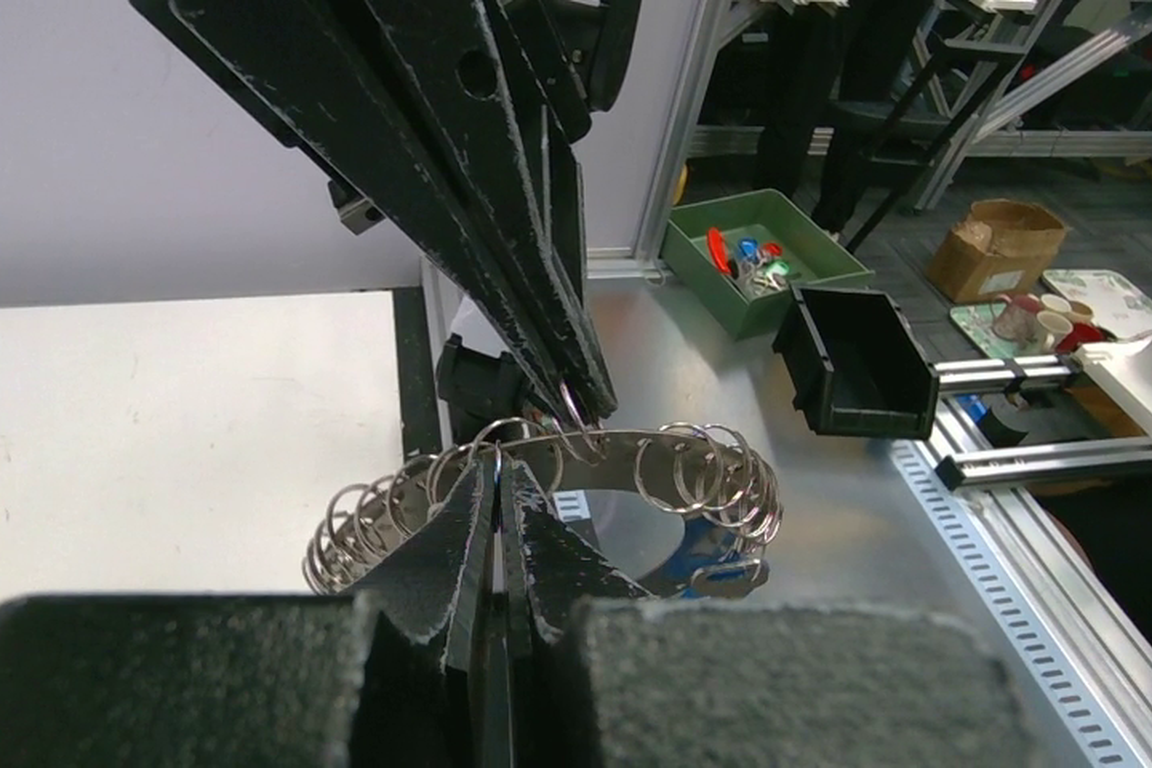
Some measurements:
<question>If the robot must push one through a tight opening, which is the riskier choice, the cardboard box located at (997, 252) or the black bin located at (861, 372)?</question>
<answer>the cardboard box</answer>
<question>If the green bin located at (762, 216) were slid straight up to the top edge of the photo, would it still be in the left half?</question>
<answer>no</answer>
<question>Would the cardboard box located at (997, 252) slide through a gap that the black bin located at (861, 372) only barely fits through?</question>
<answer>no</answer>
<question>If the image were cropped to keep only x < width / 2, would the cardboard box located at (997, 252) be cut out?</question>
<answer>yes</answer>
